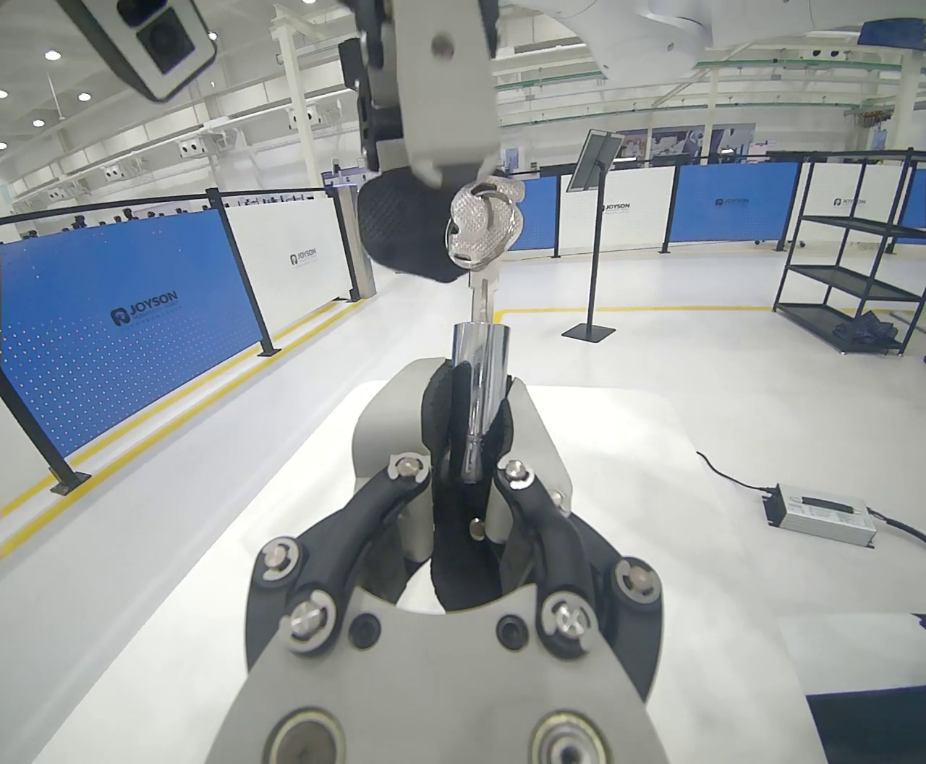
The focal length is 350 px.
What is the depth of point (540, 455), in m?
0.094
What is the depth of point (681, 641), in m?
0.279
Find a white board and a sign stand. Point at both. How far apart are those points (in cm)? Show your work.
White board: at (291, 245), depth ≈ 296.3 cm
Sign stand: at (599, 150), depth ≈ 194.8 cm
Offset in the image plane ≈ 223.4 cm
Depth offset = 296.3 − 194.8 = 101.5 cm
Distance = √(offset in the image plane² + depth offset²) = √(223.4² + 101.5²) = 245.4 cm
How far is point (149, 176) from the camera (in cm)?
491.7
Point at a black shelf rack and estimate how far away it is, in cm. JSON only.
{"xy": [821, 319], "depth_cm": 216.3}
